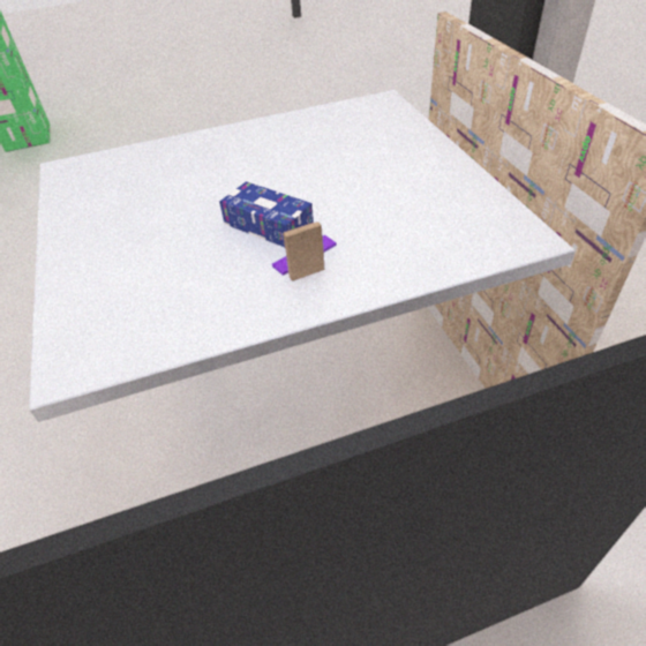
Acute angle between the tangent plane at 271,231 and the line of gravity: 0 degrees
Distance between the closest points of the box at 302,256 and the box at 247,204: 61 millimetres
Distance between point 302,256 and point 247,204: 157 millimetres
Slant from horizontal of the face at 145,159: 0 degrees
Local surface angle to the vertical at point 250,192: 90 degrees
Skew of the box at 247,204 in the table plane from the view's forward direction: 53 degrees
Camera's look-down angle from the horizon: 46 degrees
